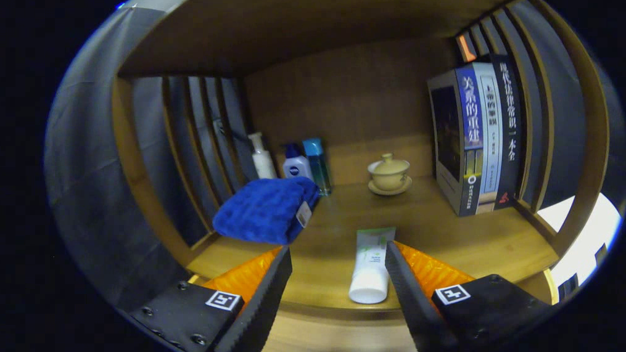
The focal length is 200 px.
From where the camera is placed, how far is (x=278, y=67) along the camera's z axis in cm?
45.8

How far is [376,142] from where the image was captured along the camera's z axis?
1.557ft

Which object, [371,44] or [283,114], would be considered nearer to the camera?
[371,44]

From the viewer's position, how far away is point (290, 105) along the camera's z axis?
498 millimetres

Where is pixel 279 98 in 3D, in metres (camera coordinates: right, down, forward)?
(-0.096, -0.238, 0.496)

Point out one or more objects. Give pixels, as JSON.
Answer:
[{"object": "folded blue towel", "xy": [266, 210]}, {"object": "saucer", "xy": [388, 193]}, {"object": "wooden counter", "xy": [491, 241]}, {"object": "white tube", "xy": [371, 266]}]

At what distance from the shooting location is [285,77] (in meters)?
0.466

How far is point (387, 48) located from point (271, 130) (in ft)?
1.319

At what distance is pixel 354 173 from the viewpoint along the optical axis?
519mm

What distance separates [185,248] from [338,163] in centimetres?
43.5

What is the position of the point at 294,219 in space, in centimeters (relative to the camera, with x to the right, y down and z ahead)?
(-3.4, 8.9, 34.3)

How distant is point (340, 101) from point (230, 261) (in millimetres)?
467

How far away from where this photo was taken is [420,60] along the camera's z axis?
347 millimetres

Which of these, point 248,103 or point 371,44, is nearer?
point 371,44

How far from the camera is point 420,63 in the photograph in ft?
1.152

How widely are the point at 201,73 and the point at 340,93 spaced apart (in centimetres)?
36.1

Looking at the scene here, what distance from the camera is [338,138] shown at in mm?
499
